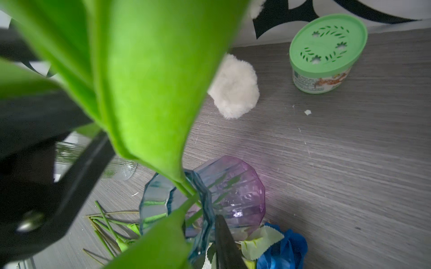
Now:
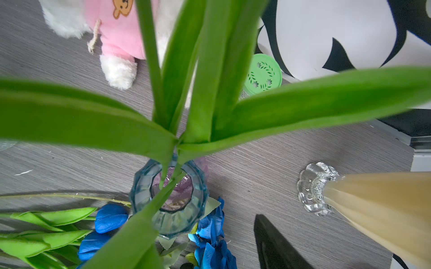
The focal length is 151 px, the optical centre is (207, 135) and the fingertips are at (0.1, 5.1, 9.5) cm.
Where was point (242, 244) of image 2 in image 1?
out of view
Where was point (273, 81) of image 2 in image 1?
[349, 42]
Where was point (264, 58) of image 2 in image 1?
[324, 22]
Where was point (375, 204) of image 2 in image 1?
out of view
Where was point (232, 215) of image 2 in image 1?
[328, 267]
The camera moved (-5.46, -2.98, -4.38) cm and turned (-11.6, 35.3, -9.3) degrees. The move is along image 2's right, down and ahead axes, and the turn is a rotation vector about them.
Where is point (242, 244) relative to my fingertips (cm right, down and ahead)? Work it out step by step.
Match in image 1: out of view, so can't triangulate
Depth: about 26.3 cm
Right of the camera: about 6.2 cm
Down from the camera: about 17.8 cm
Offset = (right, down, depth) - fingertips = (6.2, 17.8, 26.3) - (0.1, 5.1, 9.5) = (6.1, 12.7, 16.8) cm
Would closing now pinch that exact spot? no
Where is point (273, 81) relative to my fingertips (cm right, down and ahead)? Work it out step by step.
Match in image 1: (349, 42)
Lens distortion: small
Corrected for the turn = (349, 42) rotated by (11.6, -35.3, 9.3) degrees = (247, 46)
Shift in y = 46 - 81 = -35 px
Pixels from centre = 46 - 135 = -89 px
Depth = (focal length * move down - pixels from centre * move ahead) / shift = (151 * (-2.98) - (-89) * (-4.38)) / (-35) = (-449.98 - 389.82) / (-35) = -839.8 / (-35) = 24.0 cm
Right of the camera: about 10.5 cm
Down from the camera: about -8.0 cm
Offset = (right, down, depth) - fingertips = (10.5, -8.0, 24.0) - (0.1, 5.1, 9.5) = (10.4, -13.1, 14.5) cm
Would closing now pinch that exact spot? no
